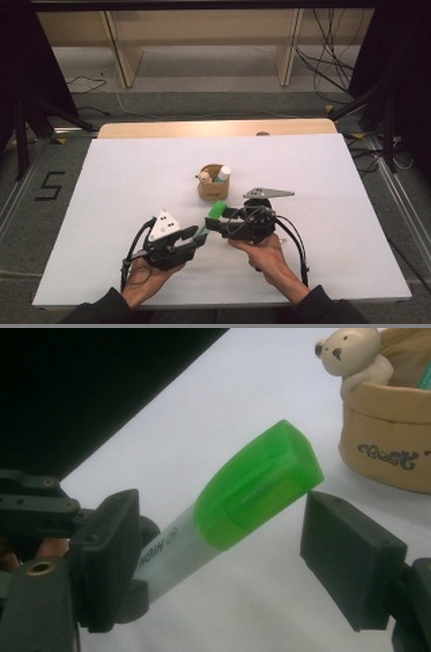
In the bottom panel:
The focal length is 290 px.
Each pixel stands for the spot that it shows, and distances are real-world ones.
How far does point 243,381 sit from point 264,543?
0.820 ft

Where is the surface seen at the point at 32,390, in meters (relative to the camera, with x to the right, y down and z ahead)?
(-0.396, -0.215, 0.606)

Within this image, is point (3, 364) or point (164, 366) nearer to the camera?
point (3, 364)

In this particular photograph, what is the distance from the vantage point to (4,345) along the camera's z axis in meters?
0.542

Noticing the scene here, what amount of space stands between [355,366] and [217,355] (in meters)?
0.368

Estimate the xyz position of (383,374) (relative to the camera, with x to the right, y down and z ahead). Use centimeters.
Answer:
(8.6, -5.9, 15.6)

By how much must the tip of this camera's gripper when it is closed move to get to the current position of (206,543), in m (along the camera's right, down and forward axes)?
(-0.004, 0.011, -0.015)

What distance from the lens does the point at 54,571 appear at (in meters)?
0.064

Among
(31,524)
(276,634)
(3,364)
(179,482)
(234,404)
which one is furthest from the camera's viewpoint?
(3,364)

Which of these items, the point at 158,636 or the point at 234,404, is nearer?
the point at 158,636

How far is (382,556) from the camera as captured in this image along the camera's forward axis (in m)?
0.067

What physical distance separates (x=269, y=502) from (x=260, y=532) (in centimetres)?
15.7

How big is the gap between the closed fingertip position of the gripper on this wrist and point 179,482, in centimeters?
19.5

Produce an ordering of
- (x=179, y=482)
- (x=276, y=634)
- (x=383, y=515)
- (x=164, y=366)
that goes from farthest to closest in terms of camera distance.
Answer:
(x=164, y=366) > (x=179, y=482) > (x=383, y=515) > (x=276, y=634)

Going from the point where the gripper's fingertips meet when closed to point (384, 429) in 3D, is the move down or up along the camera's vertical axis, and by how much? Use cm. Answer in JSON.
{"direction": "up", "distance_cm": 3.9}

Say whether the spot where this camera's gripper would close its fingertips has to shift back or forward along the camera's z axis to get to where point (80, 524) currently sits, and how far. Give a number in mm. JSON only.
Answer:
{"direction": "forward", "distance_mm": 21}

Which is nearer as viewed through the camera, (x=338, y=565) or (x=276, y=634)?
(x=338, y=565)

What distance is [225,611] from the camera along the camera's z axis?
19.2 cm

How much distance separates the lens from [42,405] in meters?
0.630

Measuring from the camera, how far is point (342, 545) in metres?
0.079

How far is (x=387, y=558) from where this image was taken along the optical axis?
2.65 inches

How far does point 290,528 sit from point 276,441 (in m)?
0.155

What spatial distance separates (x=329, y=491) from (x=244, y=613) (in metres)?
0.105

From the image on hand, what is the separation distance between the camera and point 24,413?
2.007 feet

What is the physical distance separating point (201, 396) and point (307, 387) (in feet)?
0.501

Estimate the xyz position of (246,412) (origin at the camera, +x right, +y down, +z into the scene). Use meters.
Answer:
(0.035, -0.088, 0.335)

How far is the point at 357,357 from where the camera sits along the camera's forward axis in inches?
5.94
